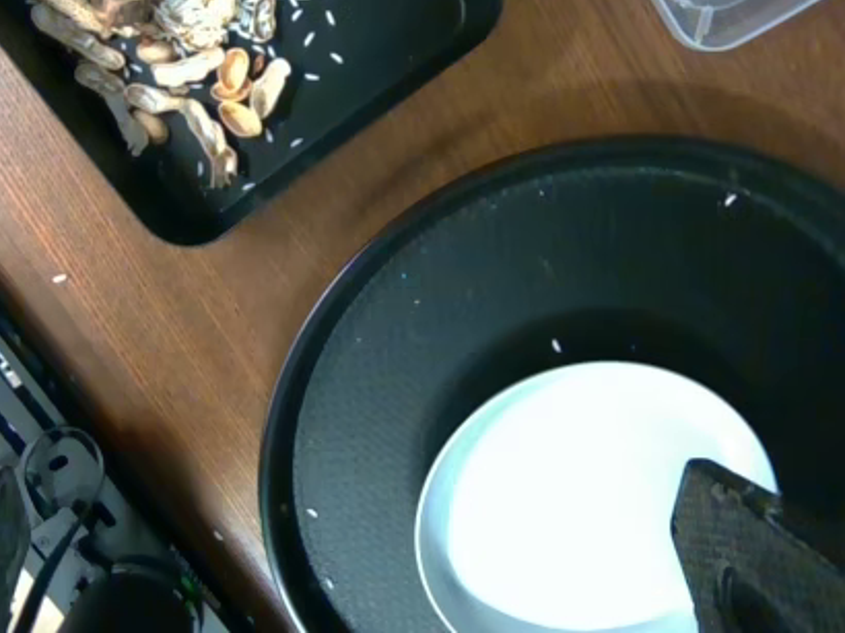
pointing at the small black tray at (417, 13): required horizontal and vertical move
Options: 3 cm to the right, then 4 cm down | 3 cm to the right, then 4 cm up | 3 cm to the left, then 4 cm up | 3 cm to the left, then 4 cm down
3 cm to the right, then 4 cm up
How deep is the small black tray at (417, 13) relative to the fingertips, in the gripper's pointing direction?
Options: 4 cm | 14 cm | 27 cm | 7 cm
27 cm
